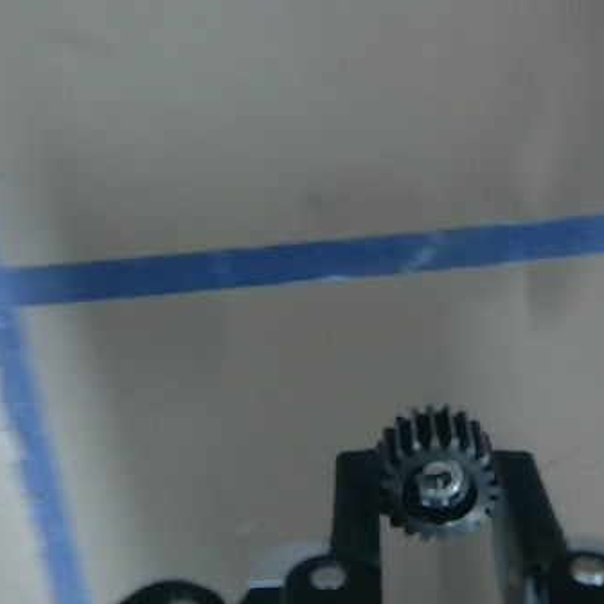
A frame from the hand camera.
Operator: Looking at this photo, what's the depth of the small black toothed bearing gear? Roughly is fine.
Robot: 0.15 m
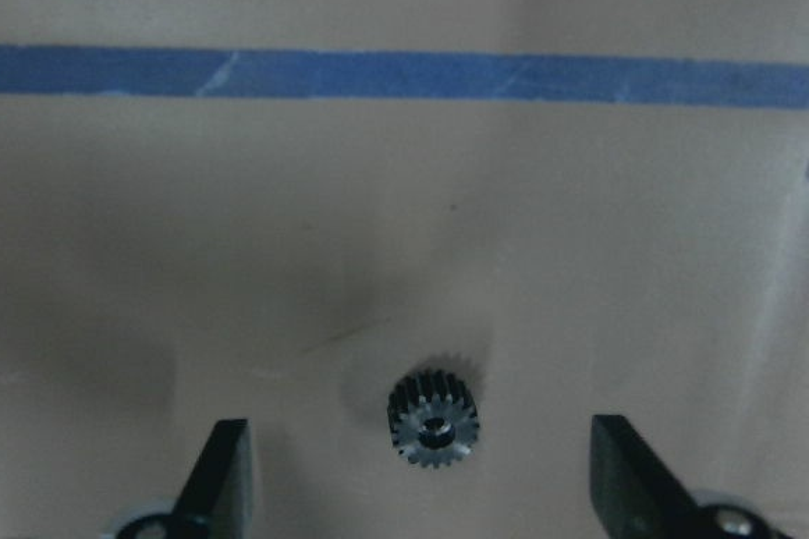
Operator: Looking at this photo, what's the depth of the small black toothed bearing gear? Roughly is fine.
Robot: 0.15 m
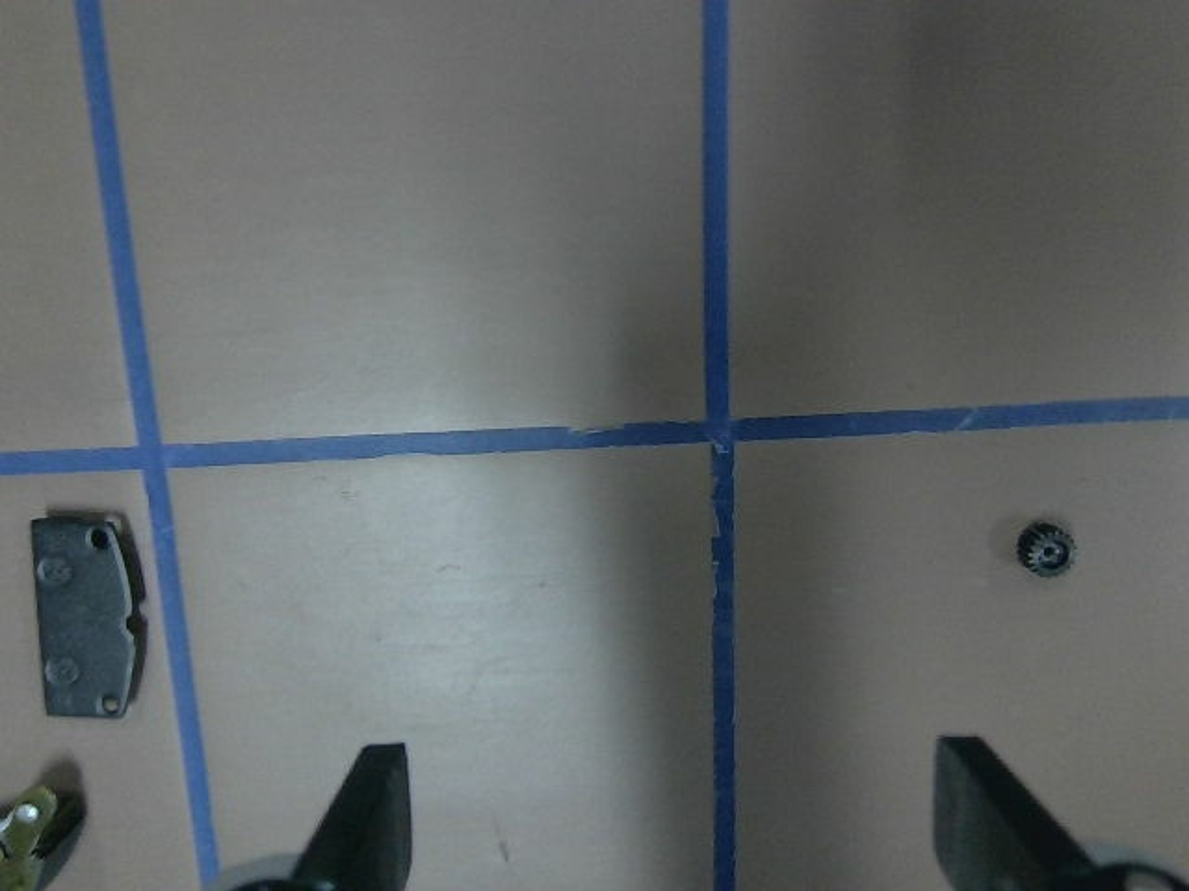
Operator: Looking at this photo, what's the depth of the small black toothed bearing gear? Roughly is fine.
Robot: 0.37 m
